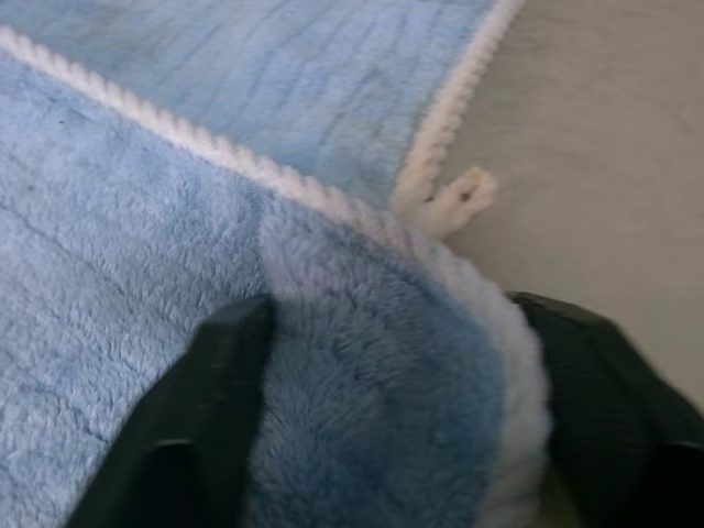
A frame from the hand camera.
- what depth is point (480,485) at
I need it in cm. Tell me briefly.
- Its depth is about 7.2 cm.
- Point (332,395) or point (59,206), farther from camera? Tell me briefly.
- Point (59,206).
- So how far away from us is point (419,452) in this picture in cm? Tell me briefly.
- Depth: 7.9 cm.
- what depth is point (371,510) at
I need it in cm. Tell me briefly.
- 7.7 cm or so.
